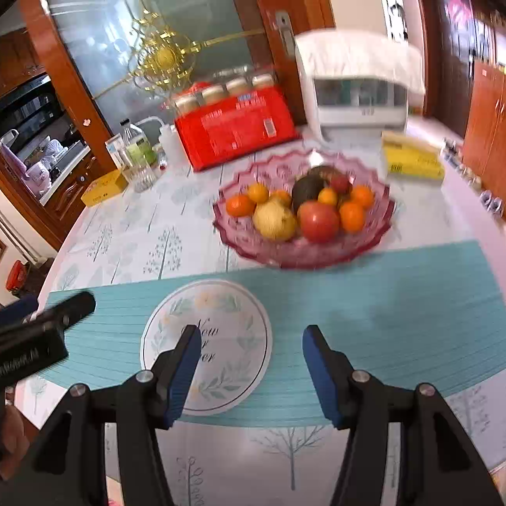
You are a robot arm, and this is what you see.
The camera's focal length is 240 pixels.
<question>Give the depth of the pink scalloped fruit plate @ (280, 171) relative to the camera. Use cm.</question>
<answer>around 42.6 centimeters</answer>
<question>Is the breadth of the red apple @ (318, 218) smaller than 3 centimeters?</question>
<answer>no</answer>
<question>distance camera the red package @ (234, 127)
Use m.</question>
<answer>around 0.506 meters</answer>
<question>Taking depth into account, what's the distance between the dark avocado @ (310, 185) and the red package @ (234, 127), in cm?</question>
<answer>around 28.3 centimeters</answer>
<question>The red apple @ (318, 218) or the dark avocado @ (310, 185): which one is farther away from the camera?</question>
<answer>the dark avocado</answer>
